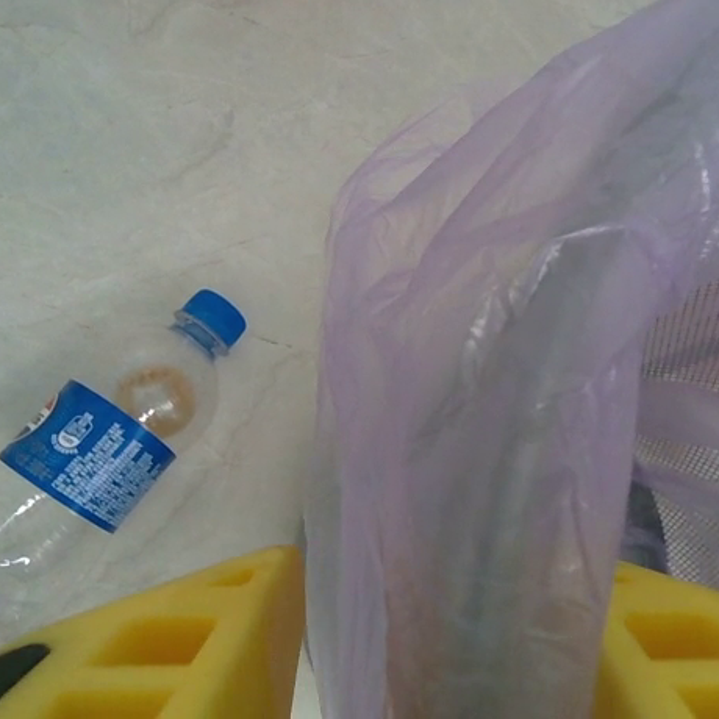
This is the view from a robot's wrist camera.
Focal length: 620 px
Operator: What forward distance along the tool axis separates the fingertips from the blue-capped bottle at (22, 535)? A rough figure will do. Tell me briefly.
Robot: Around 6 in to go.
Operator: is the gripper right of the blue-capped bottle
Robot: Yep
